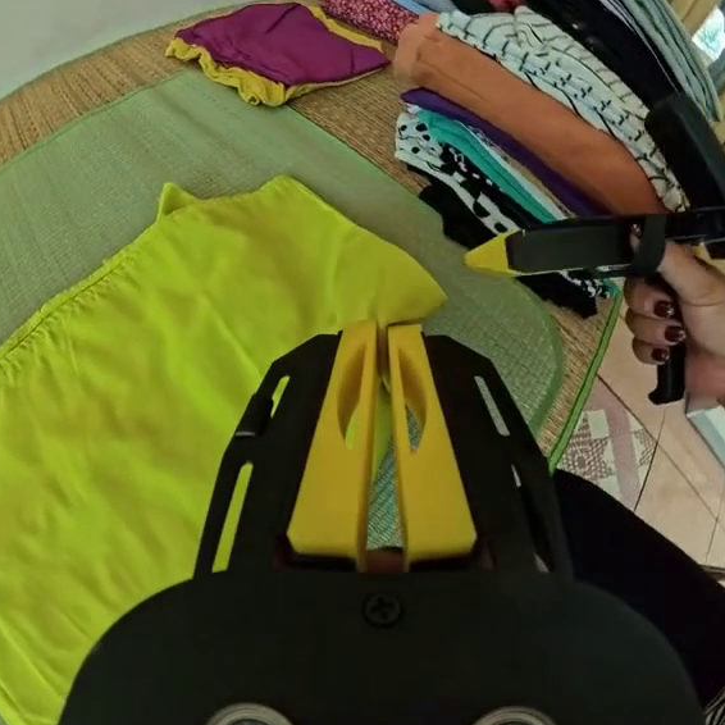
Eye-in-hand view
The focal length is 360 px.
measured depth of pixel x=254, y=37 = 0.54 metres
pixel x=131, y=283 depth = 0.34 metres
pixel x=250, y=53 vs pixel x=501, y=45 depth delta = 0.20 metres
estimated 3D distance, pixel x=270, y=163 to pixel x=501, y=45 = 0.36 metres
